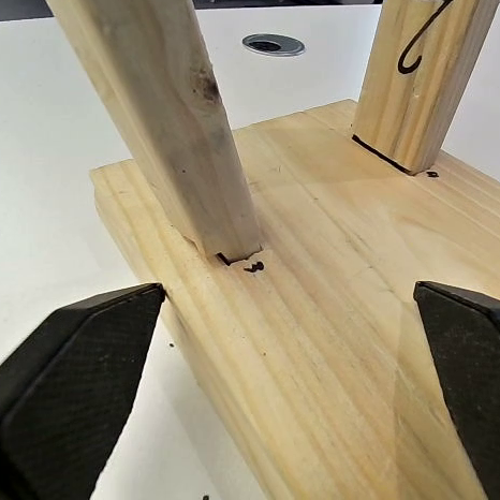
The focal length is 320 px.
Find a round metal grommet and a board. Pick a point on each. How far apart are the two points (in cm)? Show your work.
Round metal grommet: pixel (269, 44), depth ≈ 29.9 cm
Board: pixel (300, 338), depth ≈ 9.8 cm
Difference in the image plane ≈ 22.6 cm
Depth difference = 29.9 - 9.8 = 20.1 cm
Distance = √(difference in the image plane² + depth difference²) = √(22.6² + 20.1²) = 30.2 cm
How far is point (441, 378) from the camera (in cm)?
8.3
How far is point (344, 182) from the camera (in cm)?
15.1
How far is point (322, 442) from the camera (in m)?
0.082
